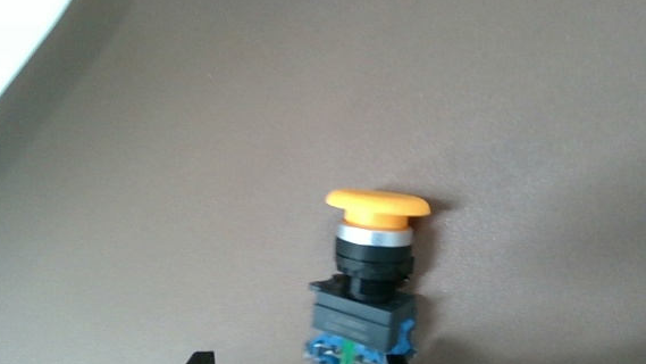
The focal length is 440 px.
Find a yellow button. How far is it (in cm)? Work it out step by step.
Position in the image: (371, 209)
Edges: (334, 206), (426, 215)
Size in the image = sqrt((426 - 334)**2 + (215 - 206)**2) = 92 px
Physical size ~ 3.7 cm
Depth = focal length * physical size / size in the image = 440 * 3.7 / 92 = 17.7 cm
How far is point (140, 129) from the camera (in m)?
0.28
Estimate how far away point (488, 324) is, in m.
0.17
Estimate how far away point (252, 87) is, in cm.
23.2
